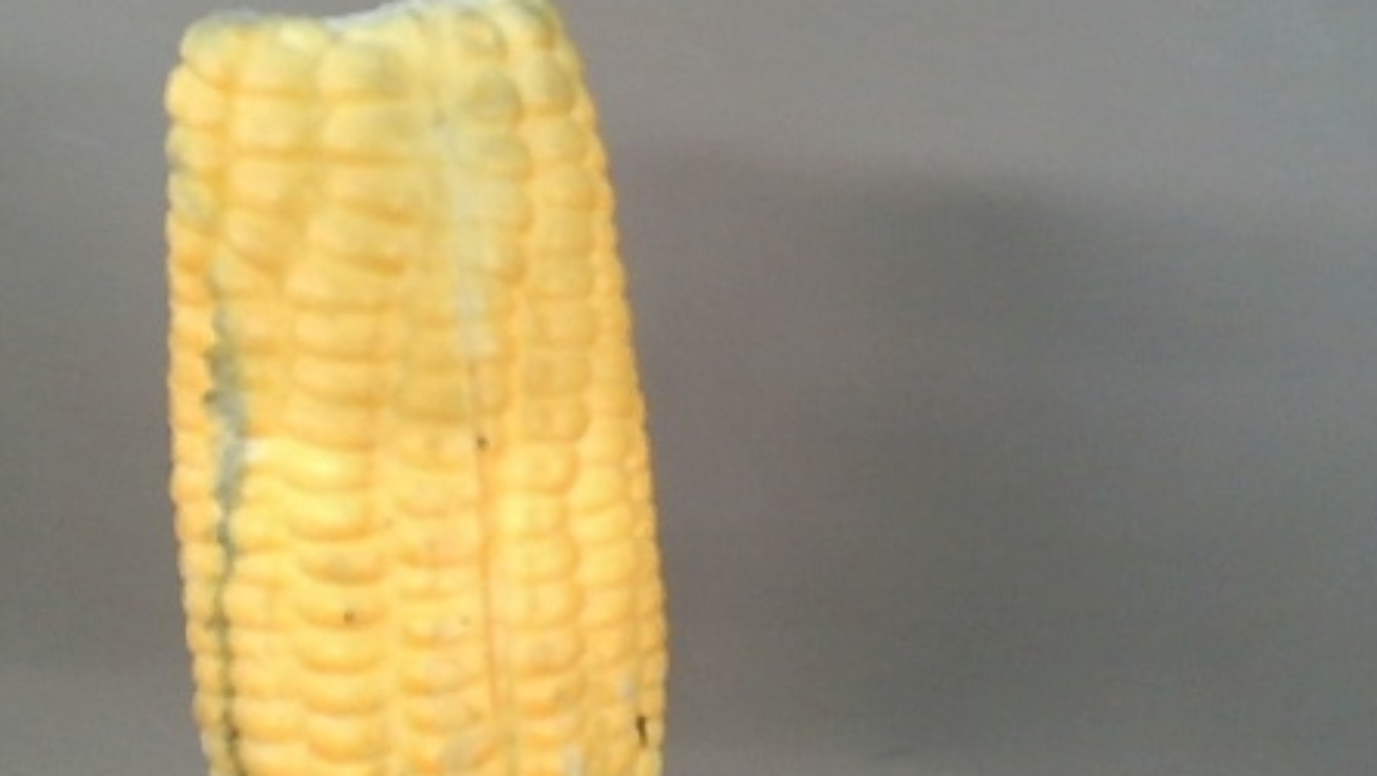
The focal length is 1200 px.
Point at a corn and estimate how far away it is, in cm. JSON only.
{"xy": [404, 401], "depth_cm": 10.6}
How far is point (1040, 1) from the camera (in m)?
0.29
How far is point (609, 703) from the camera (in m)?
0.12
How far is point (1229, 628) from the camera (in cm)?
34.1
